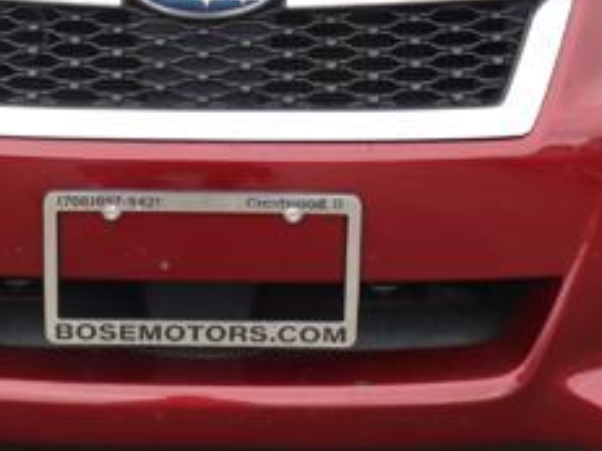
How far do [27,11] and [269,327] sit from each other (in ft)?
1.67

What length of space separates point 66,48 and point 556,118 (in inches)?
24.5

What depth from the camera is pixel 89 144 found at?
1.73 metres

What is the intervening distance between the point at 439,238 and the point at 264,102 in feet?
0.90

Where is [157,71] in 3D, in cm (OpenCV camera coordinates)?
(-18, -19, 179)

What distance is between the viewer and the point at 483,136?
1802 mm

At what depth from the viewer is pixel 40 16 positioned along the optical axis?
1783 mm

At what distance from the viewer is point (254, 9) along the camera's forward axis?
1.81 metres

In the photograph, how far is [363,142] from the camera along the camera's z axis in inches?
69.7

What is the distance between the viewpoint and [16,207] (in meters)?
1.72

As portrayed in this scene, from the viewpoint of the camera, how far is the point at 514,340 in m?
1.90

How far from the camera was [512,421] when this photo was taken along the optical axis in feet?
6.17

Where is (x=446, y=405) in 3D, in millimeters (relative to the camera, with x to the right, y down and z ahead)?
(182, 224, 1846)

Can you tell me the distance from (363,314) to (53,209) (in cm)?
44

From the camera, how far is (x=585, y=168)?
181 cm

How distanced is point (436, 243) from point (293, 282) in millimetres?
183

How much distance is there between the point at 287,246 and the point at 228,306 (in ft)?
0.43

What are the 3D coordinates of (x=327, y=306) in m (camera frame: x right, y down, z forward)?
(0.03, 0.10, 1.83)
